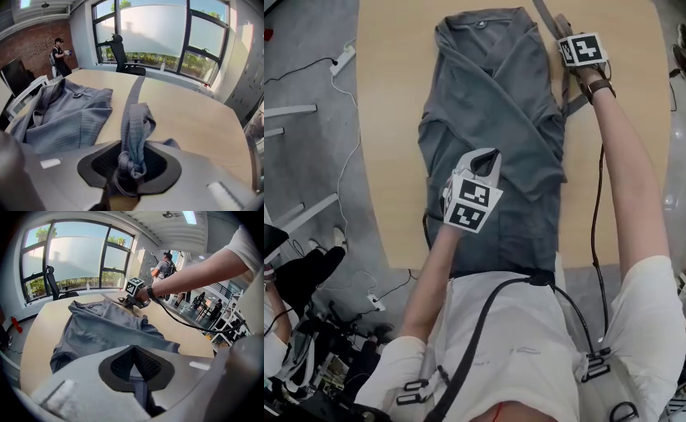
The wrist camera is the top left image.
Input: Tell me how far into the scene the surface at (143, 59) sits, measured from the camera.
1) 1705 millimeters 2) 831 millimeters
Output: 1
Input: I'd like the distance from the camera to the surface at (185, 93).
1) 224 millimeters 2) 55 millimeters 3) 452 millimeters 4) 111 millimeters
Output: 1
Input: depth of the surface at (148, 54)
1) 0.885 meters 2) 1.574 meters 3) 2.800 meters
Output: 2
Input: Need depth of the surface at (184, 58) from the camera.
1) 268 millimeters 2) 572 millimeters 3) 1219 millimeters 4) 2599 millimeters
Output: 3
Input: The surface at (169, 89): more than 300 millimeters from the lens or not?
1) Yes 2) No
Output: 2
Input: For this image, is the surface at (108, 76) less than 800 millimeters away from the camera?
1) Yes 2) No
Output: 1
